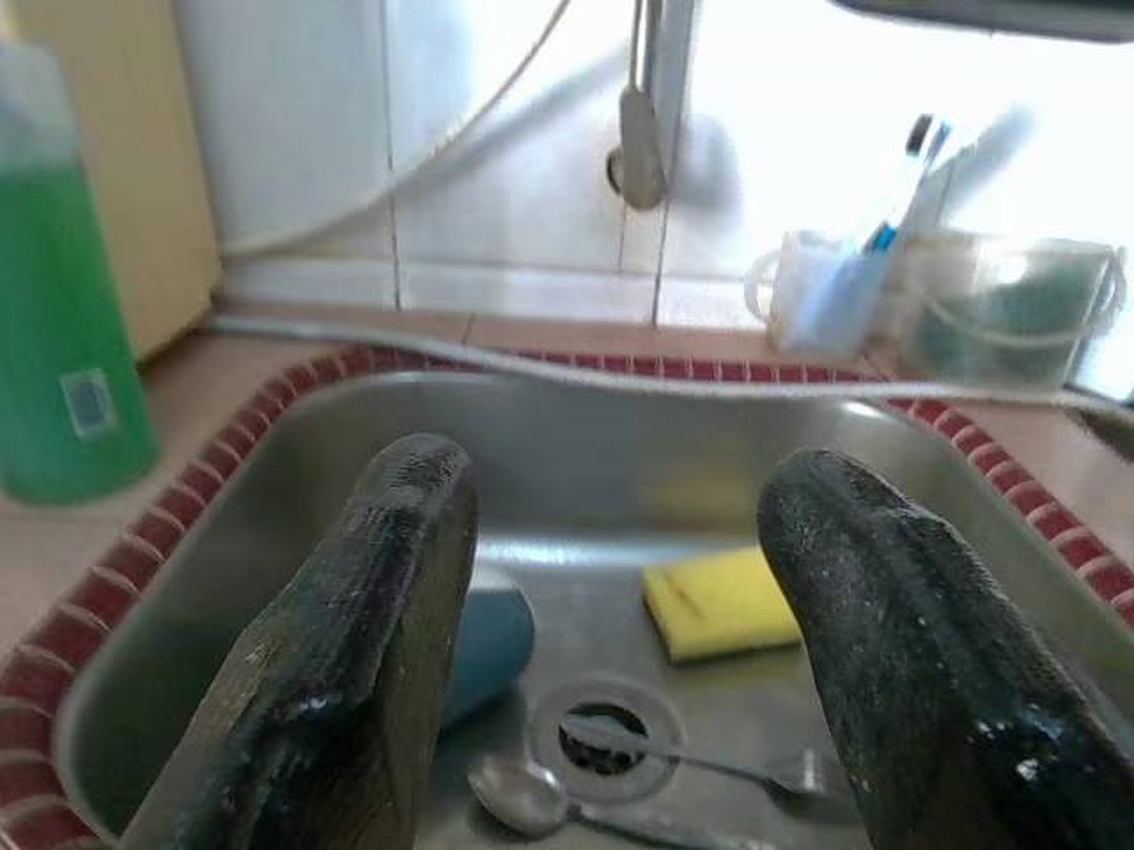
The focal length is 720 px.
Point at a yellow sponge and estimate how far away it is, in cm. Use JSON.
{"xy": [718, 604], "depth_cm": 45.6}
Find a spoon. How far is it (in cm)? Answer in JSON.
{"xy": [534, 803], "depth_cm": 34.7}
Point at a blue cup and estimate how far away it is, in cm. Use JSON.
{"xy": [488, 647], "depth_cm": 37.3}
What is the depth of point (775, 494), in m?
0.10
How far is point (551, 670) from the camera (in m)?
0.43
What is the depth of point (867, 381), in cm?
46.1
